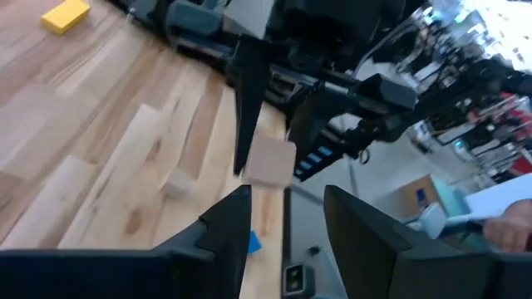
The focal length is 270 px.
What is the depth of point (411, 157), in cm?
368.0
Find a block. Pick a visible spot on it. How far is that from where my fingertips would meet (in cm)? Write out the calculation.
Where the fingertips would meet: at (292, 199), depth ≈ 11.0 cm
Block: at (268, 170), depth ≈ 17.7 cm
Ahead = object depth - fingertip depth = 17.7 - 11.0 = 6.7 cm
Right of the fingertips ≈ -0.9 cm
Down from the fingertips ≈ -0.7 cm
Distance = sqrt(ahead^2 + right^2 + down^2) = sqrt(6.7^2 + (-0.9)^2 + (-0.7)^2) = 6.8 cm
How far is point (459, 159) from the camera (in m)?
3.943
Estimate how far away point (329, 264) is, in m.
1.674
